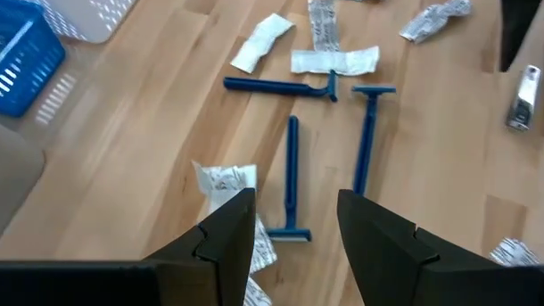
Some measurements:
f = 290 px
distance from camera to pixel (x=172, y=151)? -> 27.4 cm
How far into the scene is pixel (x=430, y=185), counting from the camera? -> 24.9 cm
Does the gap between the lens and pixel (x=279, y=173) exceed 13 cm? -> yes
